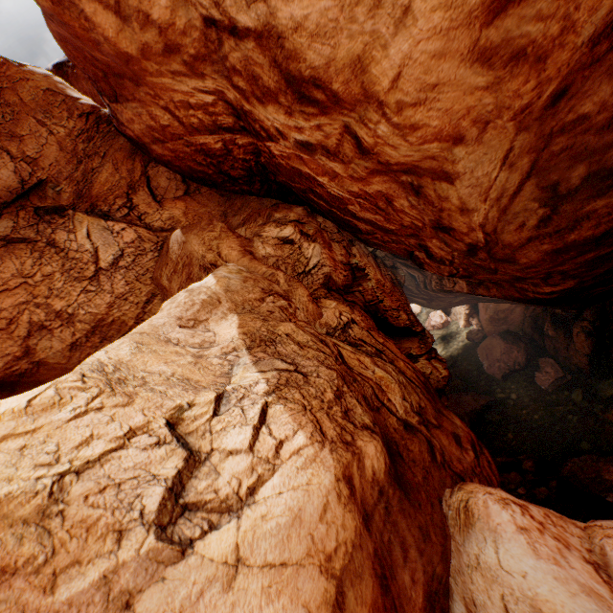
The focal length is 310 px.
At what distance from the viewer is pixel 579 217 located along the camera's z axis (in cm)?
880

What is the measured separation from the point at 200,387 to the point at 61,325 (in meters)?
9.39

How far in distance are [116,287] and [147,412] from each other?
906 centimetres

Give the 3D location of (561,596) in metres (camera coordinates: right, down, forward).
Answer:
(3.58, 4.07, 4.30)

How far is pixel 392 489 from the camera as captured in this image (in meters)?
5.81

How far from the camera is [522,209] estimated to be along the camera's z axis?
894cm

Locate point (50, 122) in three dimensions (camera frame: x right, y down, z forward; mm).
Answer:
(-13068, -9404, 15633)

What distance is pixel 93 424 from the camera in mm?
5895

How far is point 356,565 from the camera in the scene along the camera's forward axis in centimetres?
498

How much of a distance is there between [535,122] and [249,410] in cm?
971

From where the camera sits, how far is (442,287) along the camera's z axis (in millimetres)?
16797

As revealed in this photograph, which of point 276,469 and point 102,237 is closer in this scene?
point 276,469

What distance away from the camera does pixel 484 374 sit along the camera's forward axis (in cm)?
2731

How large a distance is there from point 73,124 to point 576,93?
20939mm

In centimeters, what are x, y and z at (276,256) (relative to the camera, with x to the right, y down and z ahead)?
(-128, -213, 1298)

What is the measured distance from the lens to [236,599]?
4.61 m

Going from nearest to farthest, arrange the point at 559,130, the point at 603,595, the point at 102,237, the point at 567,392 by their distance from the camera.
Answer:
the point at 603,595, the point at 559,130, the point at 102,237, the point at 567,392

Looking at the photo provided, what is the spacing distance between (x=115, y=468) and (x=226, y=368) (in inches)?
109

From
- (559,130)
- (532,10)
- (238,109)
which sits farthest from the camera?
(238,109)

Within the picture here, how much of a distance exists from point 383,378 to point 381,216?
6559mm

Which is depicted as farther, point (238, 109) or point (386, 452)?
point (238, 109)

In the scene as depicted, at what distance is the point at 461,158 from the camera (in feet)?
27.9

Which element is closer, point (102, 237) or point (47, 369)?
point (47, 369)
